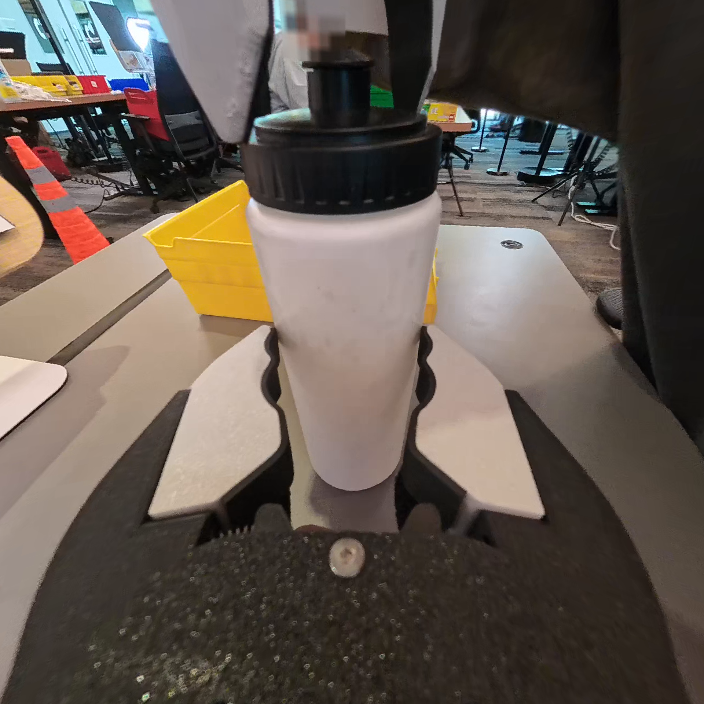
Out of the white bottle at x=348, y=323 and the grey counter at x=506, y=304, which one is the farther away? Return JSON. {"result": "grey counter"}
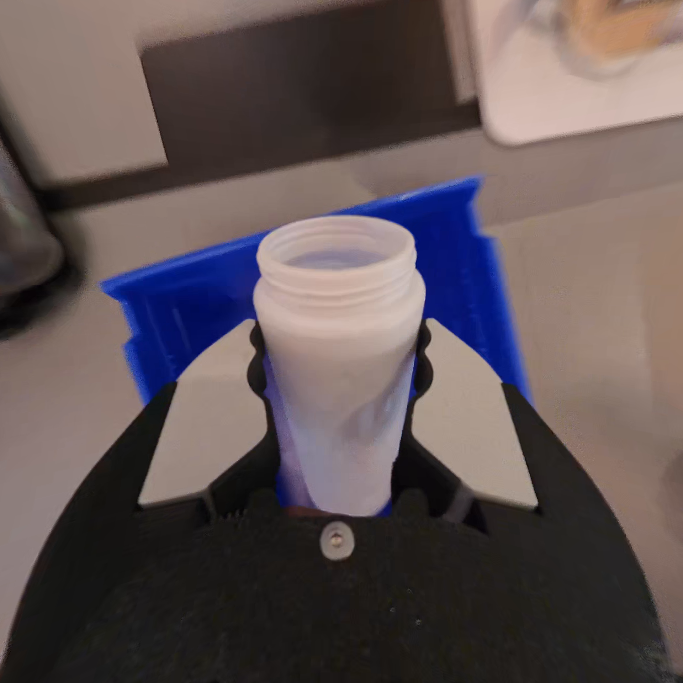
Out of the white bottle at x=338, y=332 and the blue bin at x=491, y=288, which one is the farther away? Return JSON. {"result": "blue bin"}
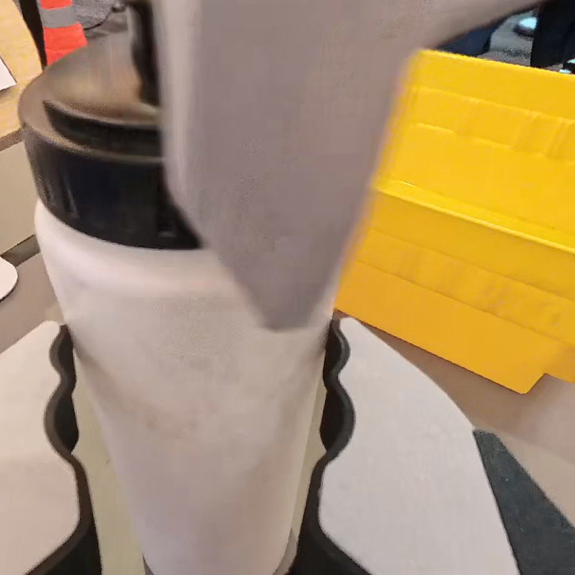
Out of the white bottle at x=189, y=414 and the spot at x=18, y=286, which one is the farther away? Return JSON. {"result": "spot at x=18, y=286"}
